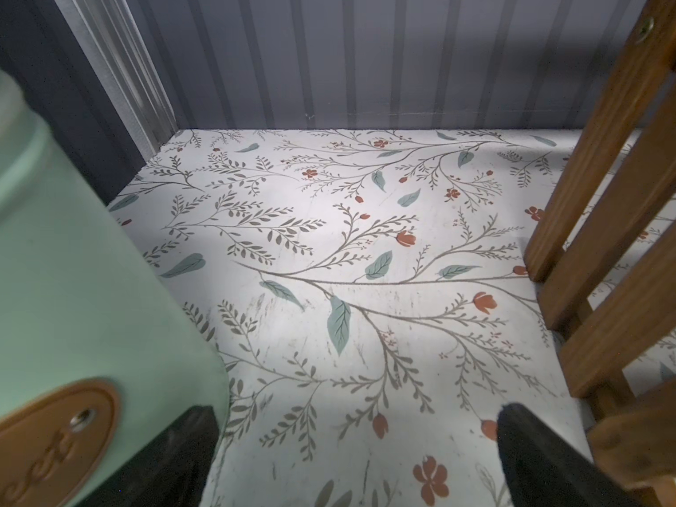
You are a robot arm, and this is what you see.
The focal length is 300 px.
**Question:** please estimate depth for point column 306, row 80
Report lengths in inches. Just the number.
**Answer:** 14.8

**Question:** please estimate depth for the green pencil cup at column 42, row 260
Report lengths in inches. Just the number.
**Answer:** 2.8

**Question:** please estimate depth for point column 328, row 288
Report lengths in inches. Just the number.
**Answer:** 8.4

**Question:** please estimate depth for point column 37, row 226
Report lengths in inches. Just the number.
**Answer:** 2.8

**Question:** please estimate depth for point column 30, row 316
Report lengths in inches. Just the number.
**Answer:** 2.7

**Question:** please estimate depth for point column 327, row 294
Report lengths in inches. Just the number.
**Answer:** 8.3

